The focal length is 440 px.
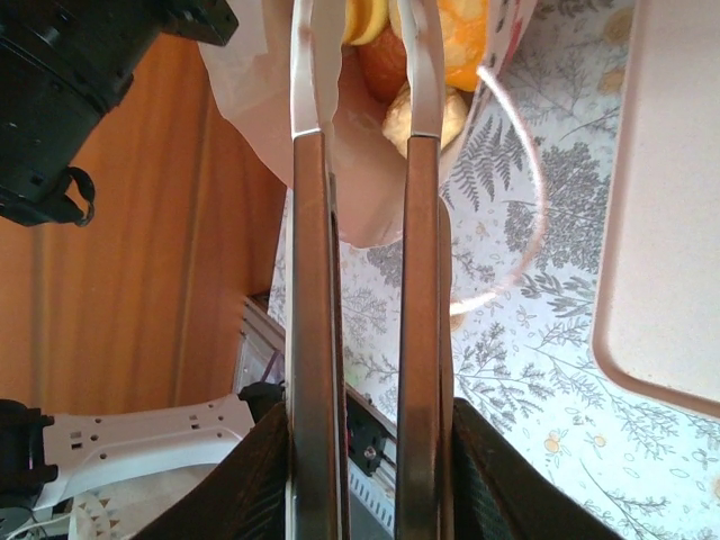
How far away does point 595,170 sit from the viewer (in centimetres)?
34.5

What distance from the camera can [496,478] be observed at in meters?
0.061

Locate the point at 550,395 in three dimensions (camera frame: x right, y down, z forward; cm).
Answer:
(16.3, 10.4, 37.6)

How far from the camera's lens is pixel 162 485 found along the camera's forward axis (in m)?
0.687

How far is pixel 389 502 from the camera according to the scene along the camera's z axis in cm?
52.7

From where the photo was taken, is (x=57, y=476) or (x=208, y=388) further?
(x=208, y=388)

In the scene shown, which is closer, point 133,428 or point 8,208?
point 8,208

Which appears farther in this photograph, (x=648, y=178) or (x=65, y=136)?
(x=648, y=178)

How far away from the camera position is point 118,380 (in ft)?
2.416

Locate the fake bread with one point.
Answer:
(388, 62)

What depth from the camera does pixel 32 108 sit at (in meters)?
0.169

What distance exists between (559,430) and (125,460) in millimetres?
388

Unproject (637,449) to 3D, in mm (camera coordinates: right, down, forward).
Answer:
(206, 131, 323)

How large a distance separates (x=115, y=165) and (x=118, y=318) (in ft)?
0.795

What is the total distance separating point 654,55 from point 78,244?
0.702 meters

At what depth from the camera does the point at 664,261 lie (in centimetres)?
30.6

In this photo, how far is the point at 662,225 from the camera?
1.007 ft

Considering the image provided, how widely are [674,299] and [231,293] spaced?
0.687m
